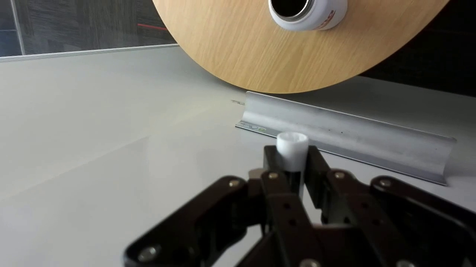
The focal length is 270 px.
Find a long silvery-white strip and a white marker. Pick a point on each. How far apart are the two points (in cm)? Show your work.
Long silvery-white strip: at (402, 149), depth ≈ 39.2 cm
White marker: at (291, 141), depth ≈ 15.6 cm
Offset in the image plane ≈ 20.5 cm
Depth offset = 39.2 − 15.6 = 23.6 cm
Total distance = √(offset in the image plane² + depth offset²) = √(20.5² + 23.6²) = 31.3 cm
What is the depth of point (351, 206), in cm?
9.7
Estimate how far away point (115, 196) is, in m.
0.27
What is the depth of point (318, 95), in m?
0.80
